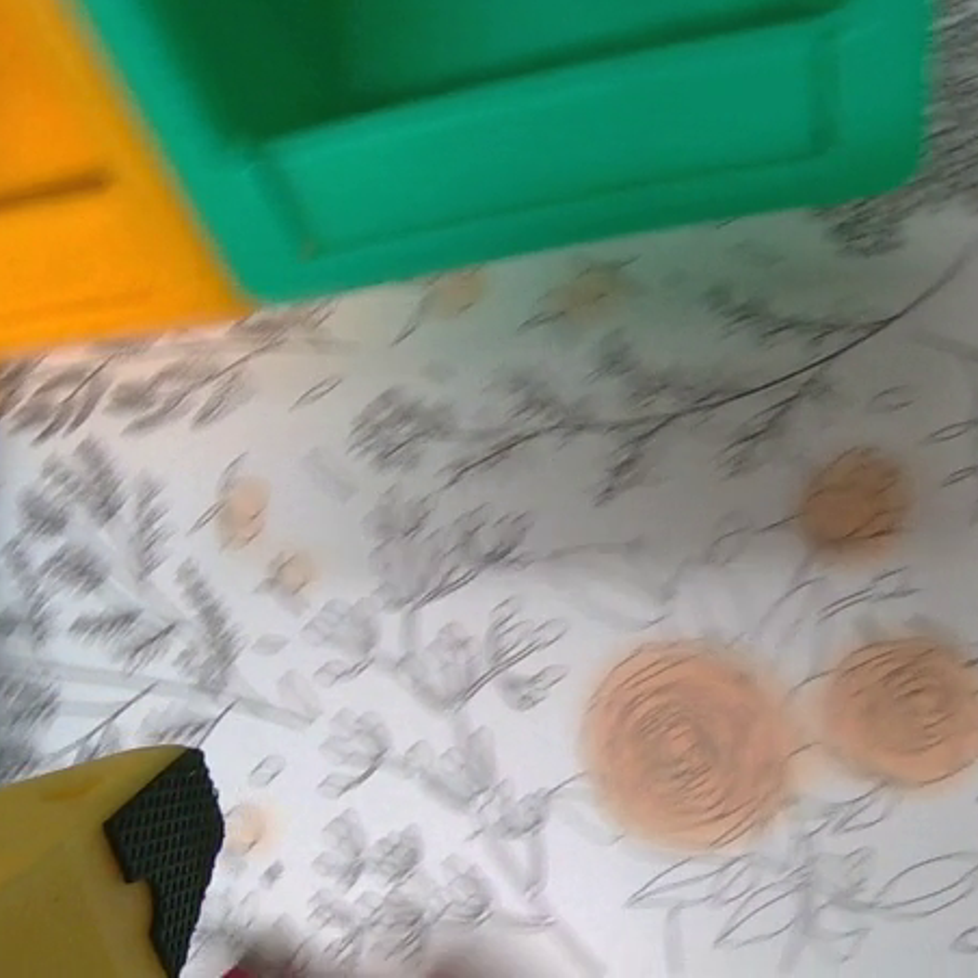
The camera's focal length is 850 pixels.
Rotate the picture 90 degrees anticlockwise: which edge, top or bottom, is the orange-yellow bin at (46,230) now closer to? Bottom.
To drag the orange-yellow bin at (46,230) away from the centre of the photo, which way should it be pulled, left or right? Left.
